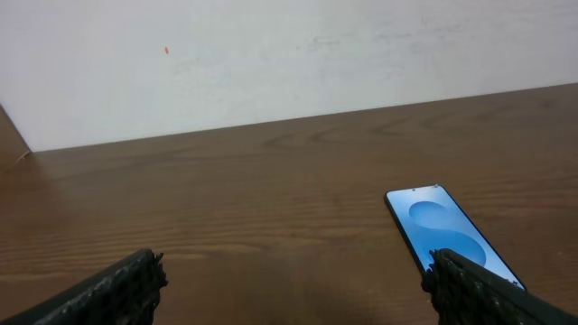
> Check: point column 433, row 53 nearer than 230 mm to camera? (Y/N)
N
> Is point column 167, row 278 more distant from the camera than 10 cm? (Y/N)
Y
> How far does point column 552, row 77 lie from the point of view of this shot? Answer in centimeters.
61.8 cm
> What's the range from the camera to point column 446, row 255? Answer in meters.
0.087 m
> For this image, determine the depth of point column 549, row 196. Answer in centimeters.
34.2 cm
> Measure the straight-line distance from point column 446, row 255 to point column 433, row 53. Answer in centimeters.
59.2 cm
